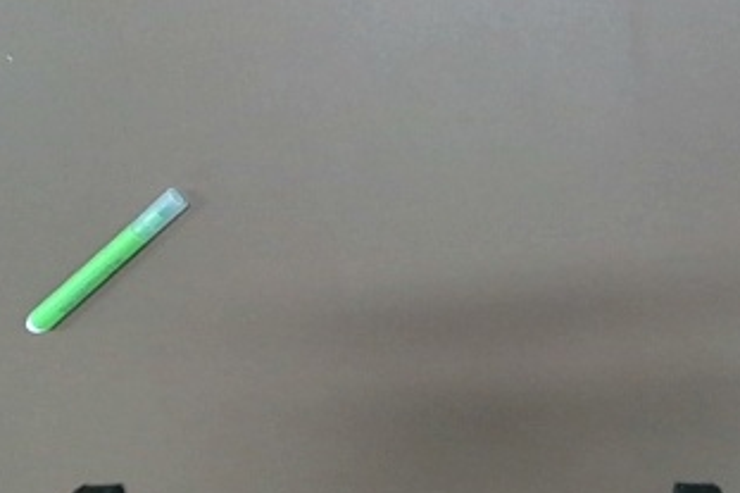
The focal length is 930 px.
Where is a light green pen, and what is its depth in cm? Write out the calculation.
Position in the image: (115, 253)
Edge pixels: (31, 330), (181, 195)
Size in the image = √((181 - 31)² + (330 - 195)²) = 202 px
Real size ≈ 13.4 cm
Distance = focal length × real size / size in the image = 930 × 13.4 / 202 = 61.7 cm
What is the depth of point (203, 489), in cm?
59.5
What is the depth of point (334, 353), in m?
0.578
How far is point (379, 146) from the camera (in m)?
0.563
